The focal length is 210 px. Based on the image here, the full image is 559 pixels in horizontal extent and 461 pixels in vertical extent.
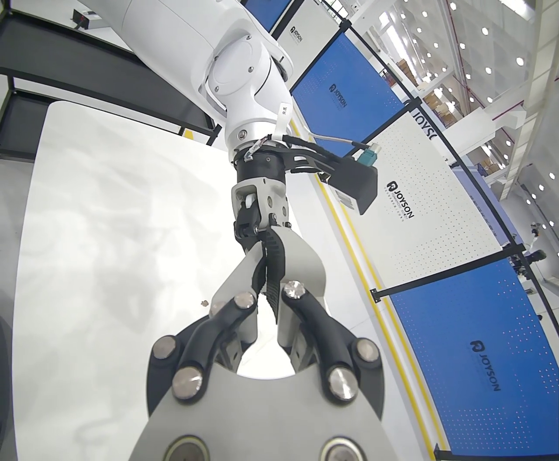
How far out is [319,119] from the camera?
177.5 cm

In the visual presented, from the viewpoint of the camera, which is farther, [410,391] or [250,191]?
[410,391]

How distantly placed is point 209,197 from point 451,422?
2.334m

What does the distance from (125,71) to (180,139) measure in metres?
0.479

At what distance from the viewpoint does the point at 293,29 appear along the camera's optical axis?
6.646 ft

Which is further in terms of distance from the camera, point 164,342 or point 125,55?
point 125,55

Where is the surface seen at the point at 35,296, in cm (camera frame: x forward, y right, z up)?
(23.6, -27.8, -8.1)

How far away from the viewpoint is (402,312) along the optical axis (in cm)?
156.3

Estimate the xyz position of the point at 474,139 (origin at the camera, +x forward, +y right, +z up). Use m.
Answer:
(3.008, 3.030, 1.321)

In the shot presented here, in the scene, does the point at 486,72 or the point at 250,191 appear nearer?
the point at 250,191

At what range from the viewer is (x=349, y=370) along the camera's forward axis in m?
0.061

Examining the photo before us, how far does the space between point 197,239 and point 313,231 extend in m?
1.433

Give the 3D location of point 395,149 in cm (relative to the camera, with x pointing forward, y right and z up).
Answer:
(141.2, 82.5, 52.4)

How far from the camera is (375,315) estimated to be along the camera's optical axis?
5.652 feet

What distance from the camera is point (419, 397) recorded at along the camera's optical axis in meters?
1.671

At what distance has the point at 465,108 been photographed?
3.737 m

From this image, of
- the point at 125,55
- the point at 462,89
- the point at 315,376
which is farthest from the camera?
the point at 462,89

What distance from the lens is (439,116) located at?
385.3 cm

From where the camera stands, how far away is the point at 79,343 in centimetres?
24.5

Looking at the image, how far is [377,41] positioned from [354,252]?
4504mm

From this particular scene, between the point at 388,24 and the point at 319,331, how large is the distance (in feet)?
18.683

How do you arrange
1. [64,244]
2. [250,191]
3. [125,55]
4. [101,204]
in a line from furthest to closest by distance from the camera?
[125,55]
[101,204]
[64,244]
[250,191]

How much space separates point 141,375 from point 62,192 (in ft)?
0.915
